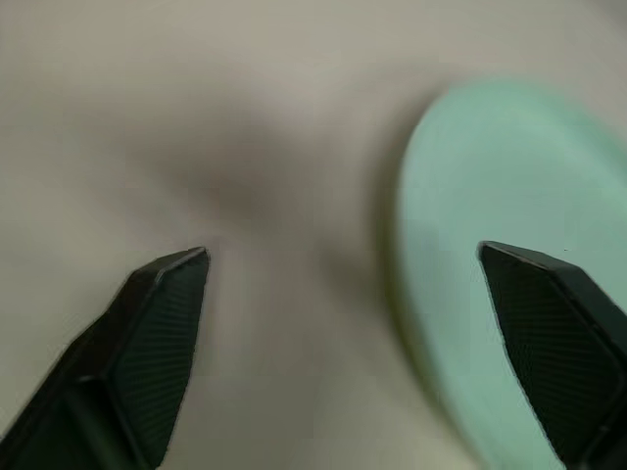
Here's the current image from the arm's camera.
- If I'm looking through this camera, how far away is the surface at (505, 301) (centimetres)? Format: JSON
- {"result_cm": 9.0}
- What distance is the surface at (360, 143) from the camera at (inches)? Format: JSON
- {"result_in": 5.9}
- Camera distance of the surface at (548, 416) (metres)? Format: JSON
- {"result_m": 0.073}
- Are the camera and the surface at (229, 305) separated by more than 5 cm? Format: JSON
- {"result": true}
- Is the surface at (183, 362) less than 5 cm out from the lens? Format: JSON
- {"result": false}
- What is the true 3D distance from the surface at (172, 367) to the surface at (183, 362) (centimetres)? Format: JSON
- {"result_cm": 0.5}
